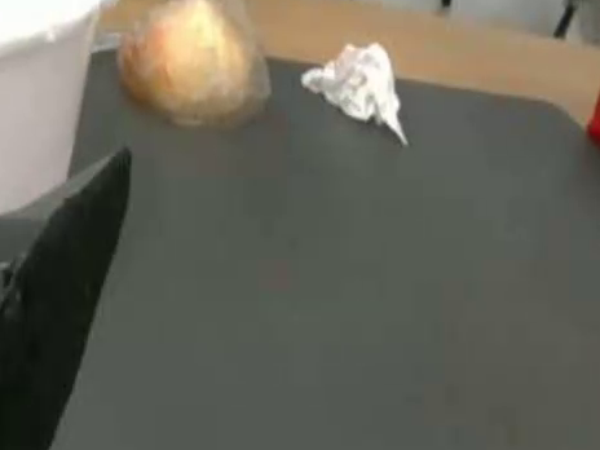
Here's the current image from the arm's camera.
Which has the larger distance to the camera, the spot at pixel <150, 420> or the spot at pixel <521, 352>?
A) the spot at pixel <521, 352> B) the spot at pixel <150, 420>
A) the spot at pixel <521, 352>
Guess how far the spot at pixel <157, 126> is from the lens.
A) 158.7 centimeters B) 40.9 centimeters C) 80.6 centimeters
B) 40.9 centimeters
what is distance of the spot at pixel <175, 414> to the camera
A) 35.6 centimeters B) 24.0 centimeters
B) 24.0 centimeters
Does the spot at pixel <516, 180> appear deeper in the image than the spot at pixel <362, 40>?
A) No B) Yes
A) No
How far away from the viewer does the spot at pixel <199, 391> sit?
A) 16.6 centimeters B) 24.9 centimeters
B) 24.9 centimeters
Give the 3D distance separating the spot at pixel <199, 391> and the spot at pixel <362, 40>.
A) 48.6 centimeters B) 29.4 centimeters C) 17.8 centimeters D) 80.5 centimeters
A) 48.6 centimeters
